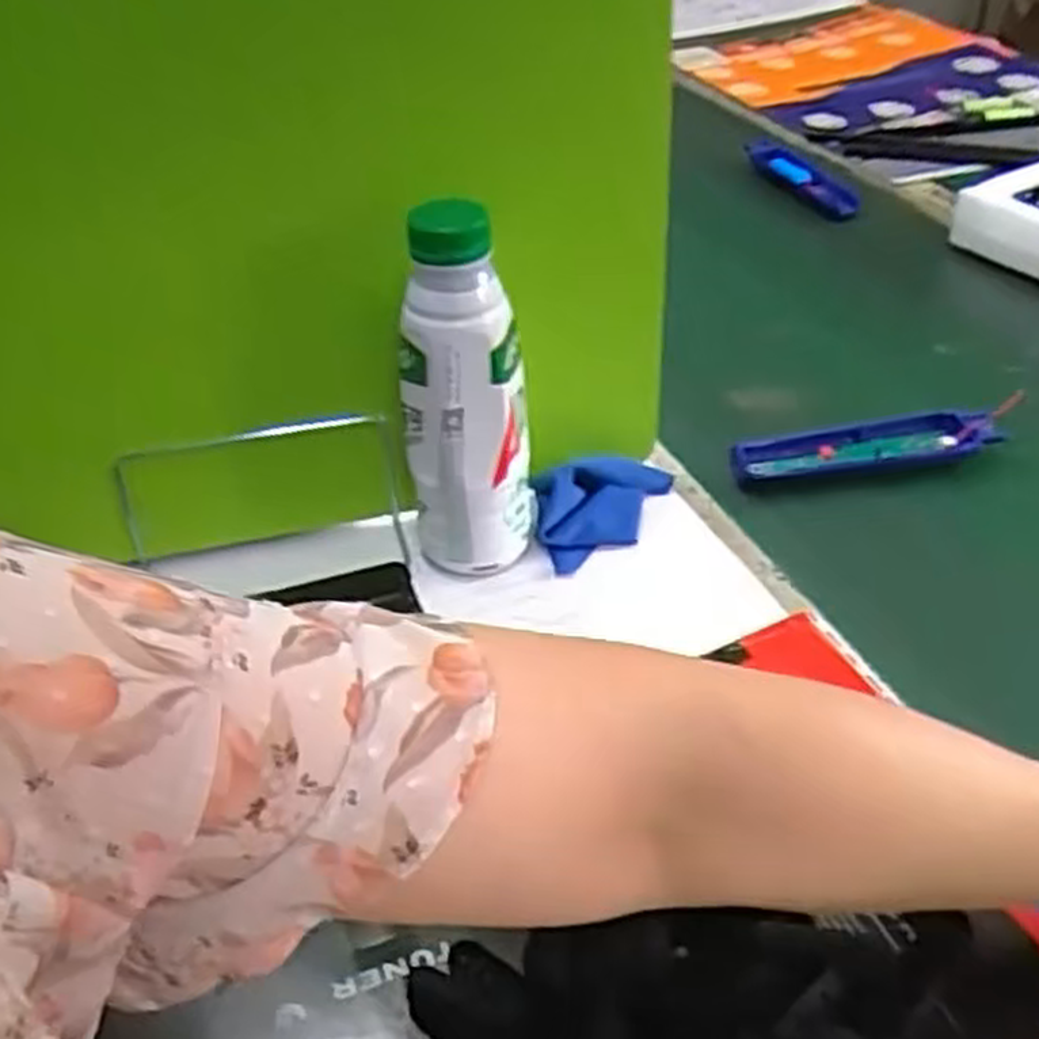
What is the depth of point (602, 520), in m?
0.604
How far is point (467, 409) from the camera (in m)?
0.533
